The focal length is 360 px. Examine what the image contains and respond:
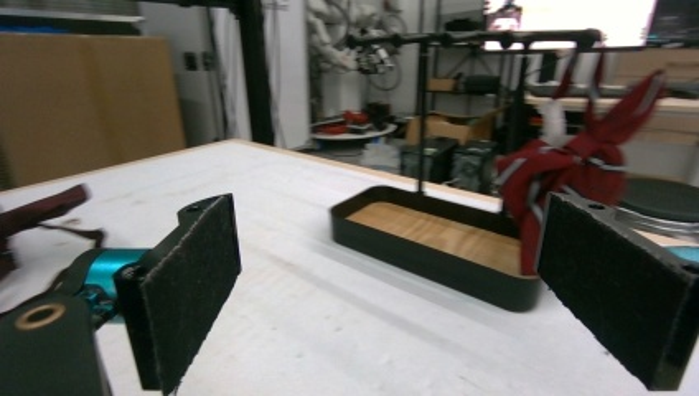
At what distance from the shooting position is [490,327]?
0.247 m

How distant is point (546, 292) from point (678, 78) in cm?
229.0

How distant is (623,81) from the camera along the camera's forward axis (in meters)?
1.975

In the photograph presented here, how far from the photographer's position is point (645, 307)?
64 millimetres

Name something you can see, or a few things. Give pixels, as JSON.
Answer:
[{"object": "red bow tie", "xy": [569, 165]}]

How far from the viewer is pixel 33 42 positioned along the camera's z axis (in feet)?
4.667

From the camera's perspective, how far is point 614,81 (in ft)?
6.574

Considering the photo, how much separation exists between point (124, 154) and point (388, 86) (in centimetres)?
238.2

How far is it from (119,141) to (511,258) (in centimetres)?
194.2

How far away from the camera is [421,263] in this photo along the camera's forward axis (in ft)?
0.977

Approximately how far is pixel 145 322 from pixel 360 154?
283.8 cm

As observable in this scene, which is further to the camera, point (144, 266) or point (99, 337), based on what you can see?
point (99, 337)

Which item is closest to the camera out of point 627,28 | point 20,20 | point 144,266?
point 144,266

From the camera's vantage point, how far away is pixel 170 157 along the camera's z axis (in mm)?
648

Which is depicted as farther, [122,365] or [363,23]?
[363,23]

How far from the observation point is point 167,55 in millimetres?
1837

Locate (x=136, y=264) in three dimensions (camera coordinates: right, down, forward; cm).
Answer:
(-3.7, 1.2, 6.2)

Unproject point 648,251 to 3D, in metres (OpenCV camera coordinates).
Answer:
(0.054, 0.010, 0.064)
